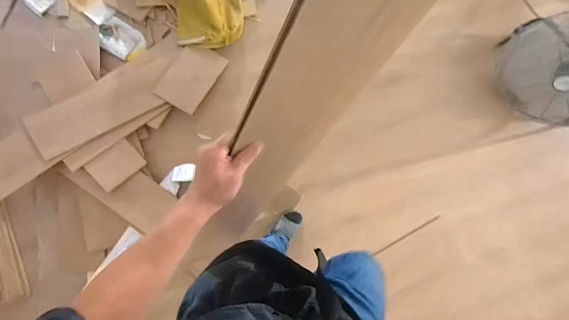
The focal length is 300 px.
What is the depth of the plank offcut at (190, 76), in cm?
140.4
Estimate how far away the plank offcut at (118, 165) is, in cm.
133.1
